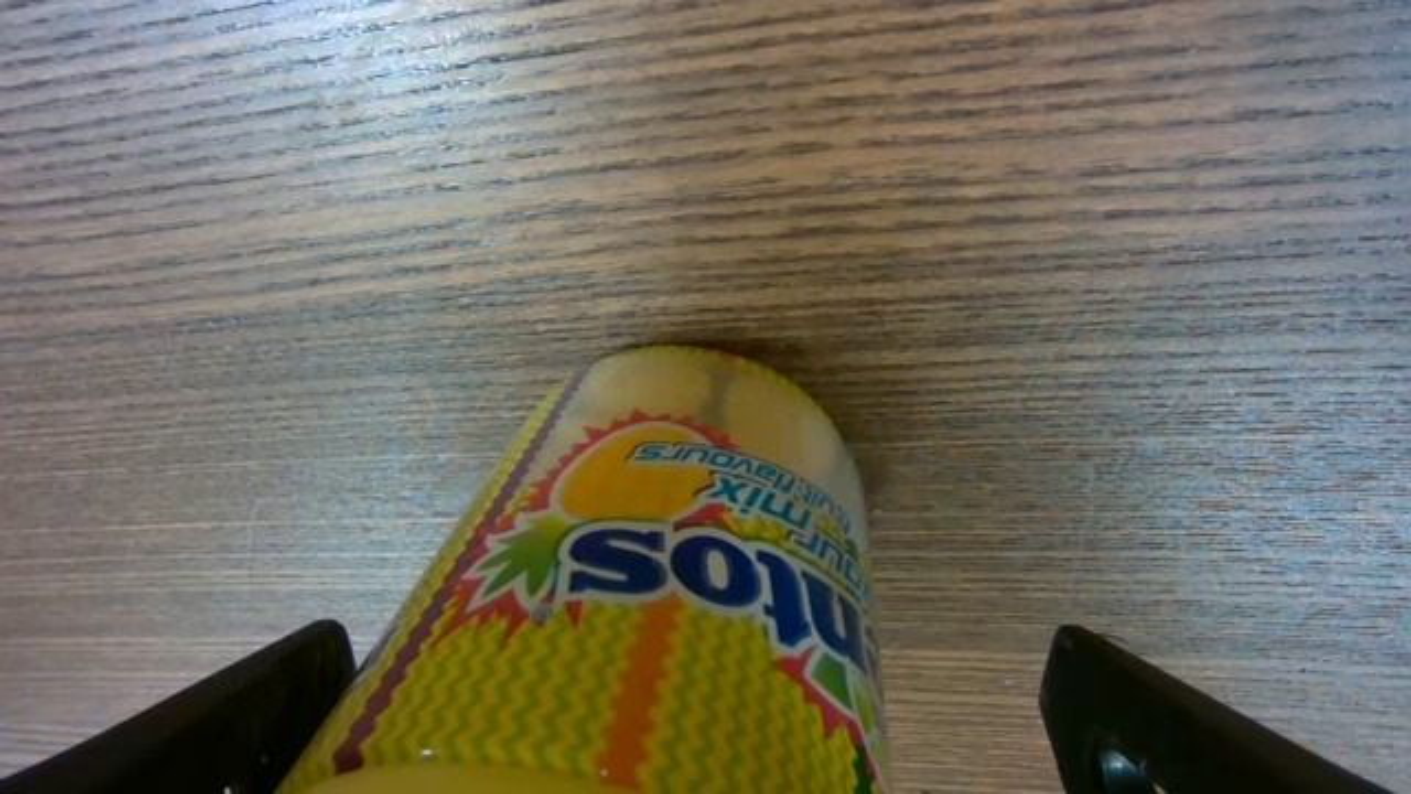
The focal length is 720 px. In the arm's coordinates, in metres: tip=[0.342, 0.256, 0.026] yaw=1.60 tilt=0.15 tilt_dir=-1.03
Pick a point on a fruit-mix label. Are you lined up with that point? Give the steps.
Fruit-mix label: at (660, 576)
Where the gripper would land: (725, 495)
Error right in the picture ≈ -0.001 m
Error up in the picture ≈ 0.029 m (measured parallel to the ground, though from here the point appears below the landing spot)
Picture right, in the arm's axes = (cos(yaw), sin(yaw)) = (cos(1.60), sin(1.60)) = (-0.029, 1.000)
Picture up, in the arm's axes = (-sin(yaw), cos(yaw)) = (-1.000, -0.029)
Move = error right * picture right + error up * picture up = -0.001 * (-0.029, 1.000) + 0.029 * (-1.000, -0.029) = (-0.029, -0.002) m
Goal = tip + move = (0.342, 0.256) + (-0.029, -0.002) = (0.313, 0.254) m
Distance to move = sqrt((-0.029)^2 + (-0.002)^2) = 0.029 m
Lined up (within 0.02 m)? 0.029 >= 0.02, so no
